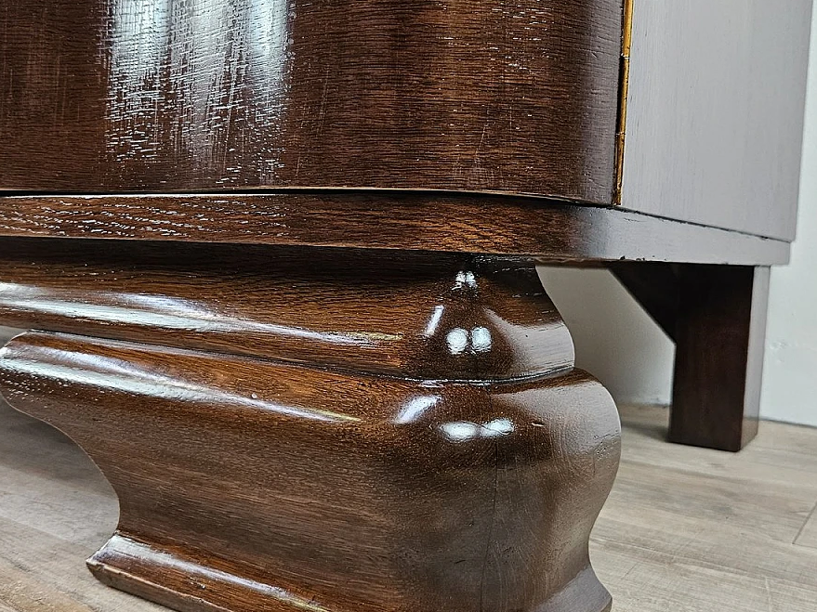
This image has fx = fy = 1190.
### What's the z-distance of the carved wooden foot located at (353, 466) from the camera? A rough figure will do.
About 19 inches.

